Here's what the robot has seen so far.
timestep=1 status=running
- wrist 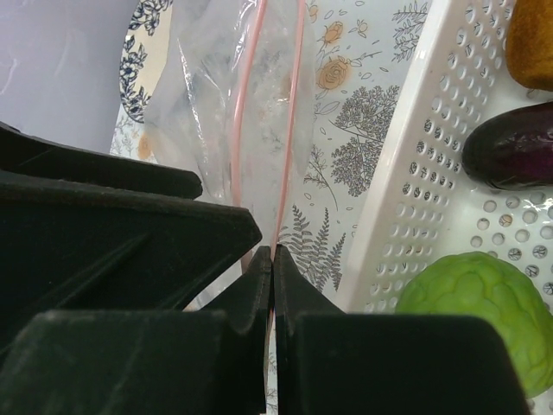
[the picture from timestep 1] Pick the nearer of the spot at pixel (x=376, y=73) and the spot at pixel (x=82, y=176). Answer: The spot at pixel (x=82, y=176)
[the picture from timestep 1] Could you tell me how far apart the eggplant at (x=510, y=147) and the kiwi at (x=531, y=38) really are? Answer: 56 mm
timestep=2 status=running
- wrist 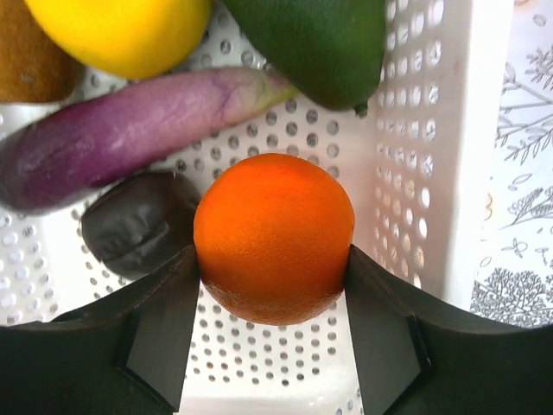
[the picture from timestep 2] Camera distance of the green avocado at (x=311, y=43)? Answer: 121 mm
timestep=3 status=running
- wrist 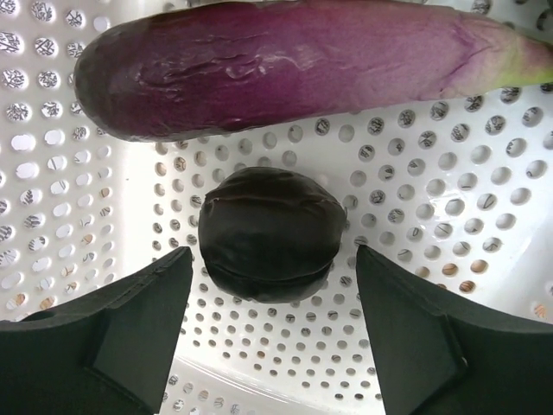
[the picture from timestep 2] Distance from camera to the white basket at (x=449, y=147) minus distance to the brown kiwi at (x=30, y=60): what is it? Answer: -45 mm
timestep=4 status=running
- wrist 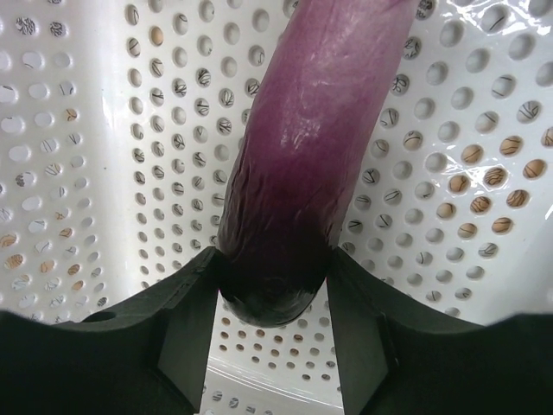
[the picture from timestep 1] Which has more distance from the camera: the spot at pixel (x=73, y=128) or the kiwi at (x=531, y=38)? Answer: The spot at pixel (x=73, y=128)
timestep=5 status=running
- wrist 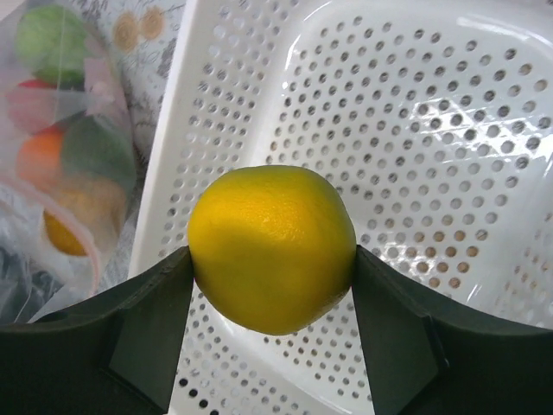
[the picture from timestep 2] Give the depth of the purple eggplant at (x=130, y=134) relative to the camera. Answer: 149 mm
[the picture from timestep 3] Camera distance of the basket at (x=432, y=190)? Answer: 146 mm
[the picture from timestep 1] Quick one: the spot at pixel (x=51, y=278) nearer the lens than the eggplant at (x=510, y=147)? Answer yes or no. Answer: Yes
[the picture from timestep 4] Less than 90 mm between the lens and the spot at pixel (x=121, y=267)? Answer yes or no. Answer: No
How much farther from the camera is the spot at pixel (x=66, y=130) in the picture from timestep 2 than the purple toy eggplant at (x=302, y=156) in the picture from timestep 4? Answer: 57 mm
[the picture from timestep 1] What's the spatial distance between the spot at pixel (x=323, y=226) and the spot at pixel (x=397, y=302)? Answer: 102 mm
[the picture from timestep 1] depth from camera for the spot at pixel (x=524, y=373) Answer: 144 mm
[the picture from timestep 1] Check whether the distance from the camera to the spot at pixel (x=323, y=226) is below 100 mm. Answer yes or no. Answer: No
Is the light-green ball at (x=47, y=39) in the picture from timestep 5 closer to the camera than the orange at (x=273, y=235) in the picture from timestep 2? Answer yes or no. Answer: No
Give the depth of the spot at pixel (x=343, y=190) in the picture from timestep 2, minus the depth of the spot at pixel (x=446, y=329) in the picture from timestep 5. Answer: 76 mm
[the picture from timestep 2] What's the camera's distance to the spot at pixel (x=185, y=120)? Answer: 150 mm
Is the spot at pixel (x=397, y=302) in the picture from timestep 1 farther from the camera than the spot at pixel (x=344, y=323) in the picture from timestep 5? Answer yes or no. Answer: No
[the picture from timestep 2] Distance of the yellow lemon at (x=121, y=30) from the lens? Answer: 121 mm
